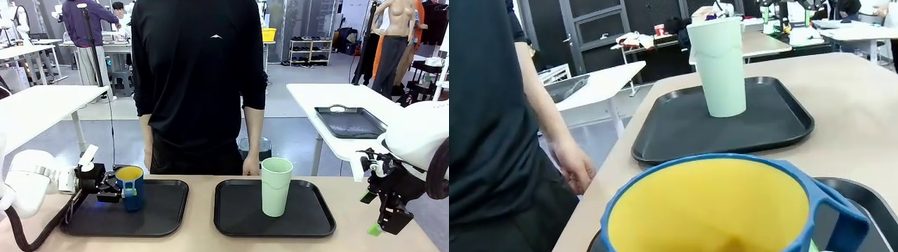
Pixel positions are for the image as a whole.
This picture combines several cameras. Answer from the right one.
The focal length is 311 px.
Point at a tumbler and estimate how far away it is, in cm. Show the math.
Position in the image: (718, 66)
Edge pixels: (696, 71), (743, 64)
Span in pixels = √((743 − 696)² + (71 − 64)²) = 48 px
True span ≈ 7.7 cm
Distance = focal length × true span ÷ span in pixels = 311 × 7.7 ÷ 48 = 49.9 cm
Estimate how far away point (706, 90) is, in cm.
51.2
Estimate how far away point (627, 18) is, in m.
4.374
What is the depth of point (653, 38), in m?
3.808
